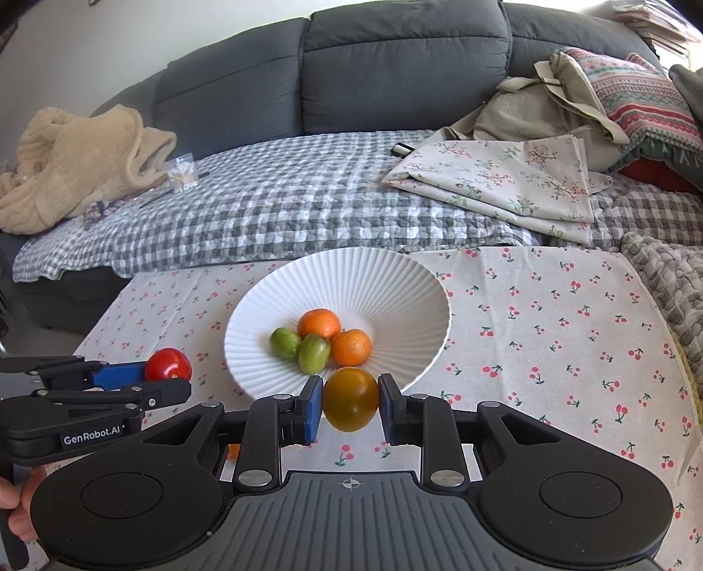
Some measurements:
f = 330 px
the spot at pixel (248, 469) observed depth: 6.0 cm
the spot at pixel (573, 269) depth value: 31.9 cm
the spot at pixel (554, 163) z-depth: 41.1 cm
